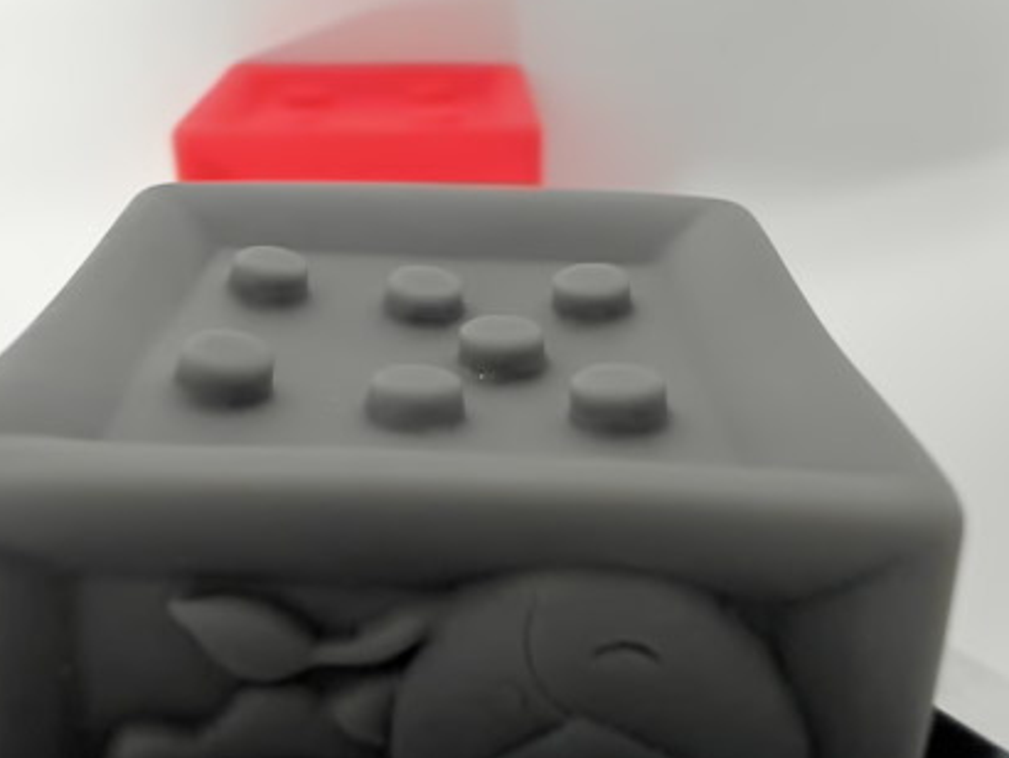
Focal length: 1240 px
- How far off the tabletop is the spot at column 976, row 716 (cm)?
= 15.6
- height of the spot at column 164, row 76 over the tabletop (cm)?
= 0.0
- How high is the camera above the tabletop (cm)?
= 22.7
